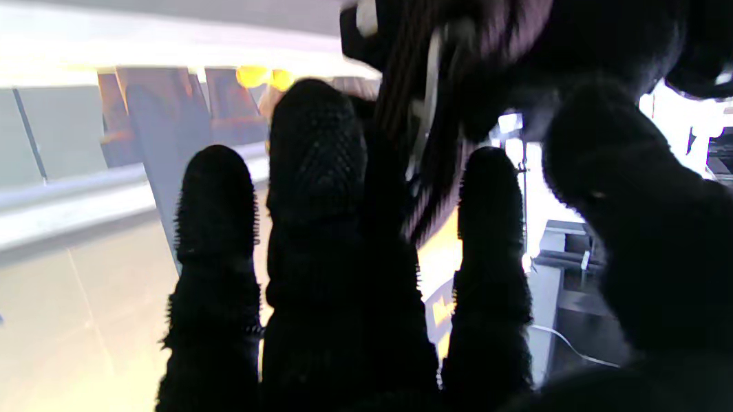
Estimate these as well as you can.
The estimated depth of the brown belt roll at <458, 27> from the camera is 0.099 meters.
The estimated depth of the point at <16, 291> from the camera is 0.322 meters.
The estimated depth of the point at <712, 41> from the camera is 0.150 meters.
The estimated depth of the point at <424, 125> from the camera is 0.101 meters.
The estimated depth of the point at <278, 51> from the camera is 0.539 meters.
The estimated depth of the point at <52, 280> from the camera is 0.341 meters.
